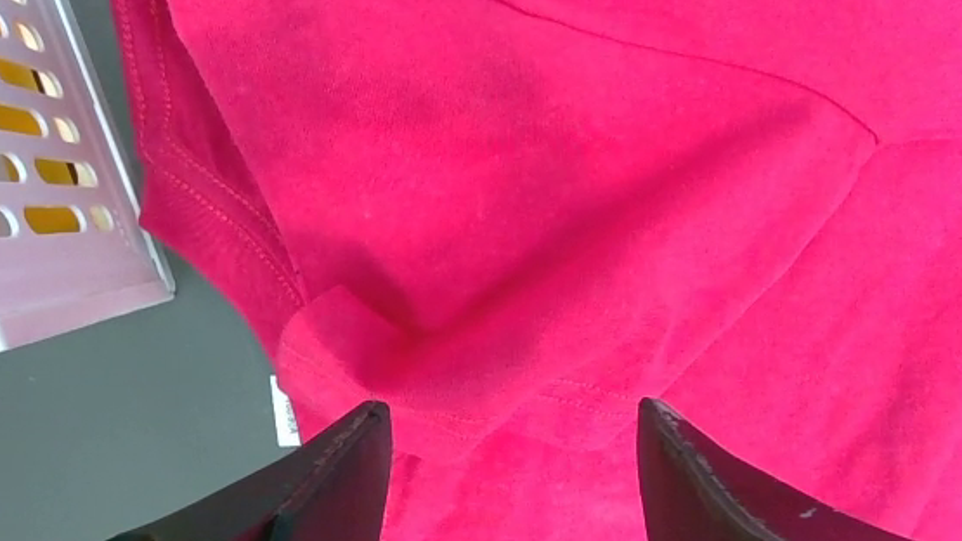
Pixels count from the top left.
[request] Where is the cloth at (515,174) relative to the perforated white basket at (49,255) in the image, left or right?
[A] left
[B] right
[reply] B
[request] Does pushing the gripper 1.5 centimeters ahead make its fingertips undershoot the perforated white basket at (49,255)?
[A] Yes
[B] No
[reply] A
